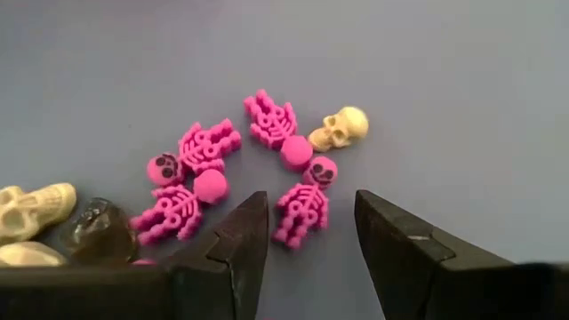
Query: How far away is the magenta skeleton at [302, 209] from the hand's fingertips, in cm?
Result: 0.9
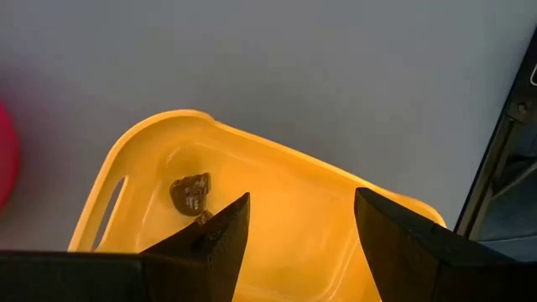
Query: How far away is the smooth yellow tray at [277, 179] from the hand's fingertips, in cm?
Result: 5.8
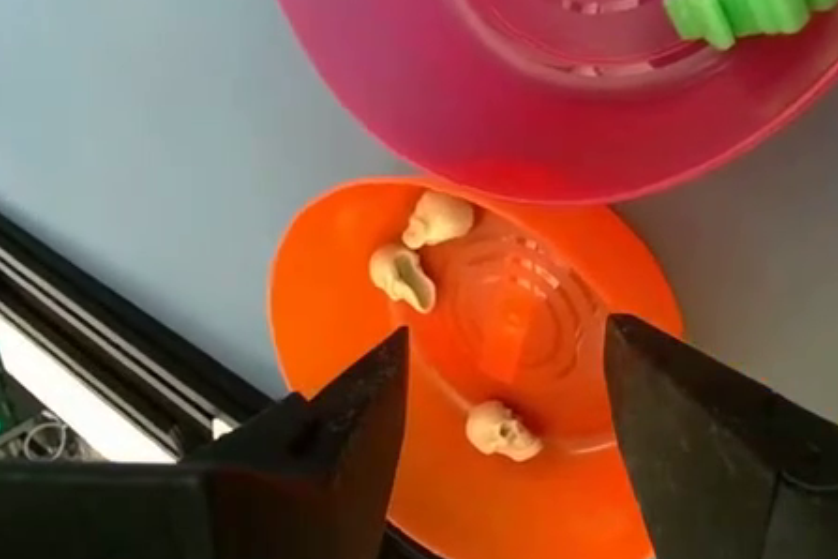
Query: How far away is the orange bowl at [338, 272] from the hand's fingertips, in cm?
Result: 8.4
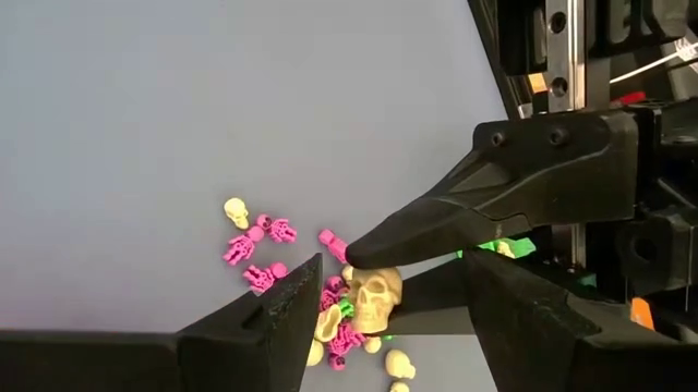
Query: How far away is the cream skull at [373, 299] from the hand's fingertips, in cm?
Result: 1.3
